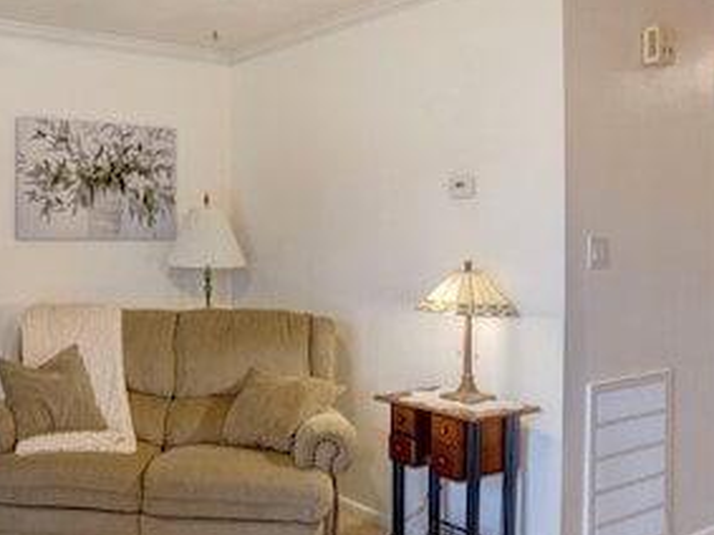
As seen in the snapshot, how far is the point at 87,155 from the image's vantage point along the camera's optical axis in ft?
13.1

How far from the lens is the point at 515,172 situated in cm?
313

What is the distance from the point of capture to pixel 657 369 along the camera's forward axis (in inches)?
133

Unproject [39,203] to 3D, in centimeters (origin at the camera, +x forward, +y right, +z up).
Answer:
(384, -154, 32)

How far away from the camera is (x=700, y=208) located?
3.54m

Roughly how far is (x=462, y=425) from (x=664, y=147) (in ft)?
4.43

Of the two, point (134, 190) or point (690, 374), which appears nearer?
point (690, 374)

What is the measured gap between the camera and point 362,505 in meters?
3.77

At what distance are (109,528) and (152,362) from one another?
87 centimetres

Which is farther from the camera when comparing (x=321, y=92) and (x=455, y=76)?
(x=321, y=92)

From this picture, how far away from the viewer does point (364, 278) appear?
12.4 feet

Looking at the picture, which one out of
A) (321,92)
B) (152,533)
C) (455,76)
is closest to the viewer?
(152,533)

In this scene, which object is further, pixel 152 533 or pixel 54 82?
pixel 54 82

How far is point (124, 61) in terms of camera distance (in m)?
4.12

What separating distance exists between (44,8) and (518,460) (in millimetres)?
2692

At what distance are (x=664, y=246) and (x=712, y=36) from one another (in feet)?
2.88

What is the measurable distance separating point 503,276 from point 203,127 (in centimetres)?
205

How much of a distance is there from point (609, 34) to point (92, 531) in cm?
256

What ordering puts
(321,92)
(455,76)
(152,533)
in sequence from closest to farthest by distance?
(152,533), (455,76), (321,92)

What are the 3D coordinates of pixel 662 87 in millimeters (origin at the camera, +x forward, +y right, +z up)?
(3359, 1114, 674)

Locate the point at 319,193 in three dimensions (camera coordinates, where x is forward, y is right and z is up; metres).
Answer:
(4.00, -0.20, 0.36)

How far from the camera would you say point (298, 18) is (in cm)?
385

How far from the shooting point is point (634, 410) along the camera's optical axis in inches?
129
